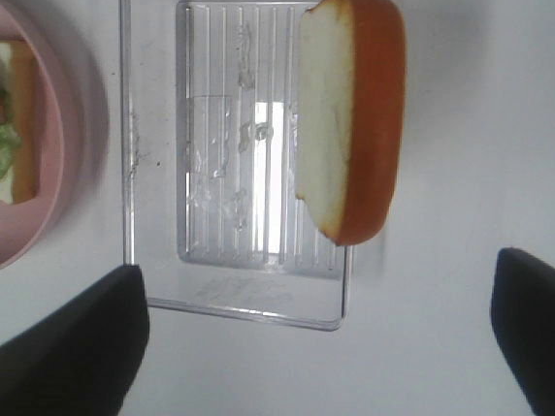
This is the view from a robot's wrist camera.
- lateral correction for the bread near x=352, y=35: right
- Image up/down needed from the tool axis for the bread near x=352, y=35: up
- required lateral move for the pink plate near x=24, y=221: left
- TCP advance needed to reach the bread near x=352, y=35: 2.8 inches
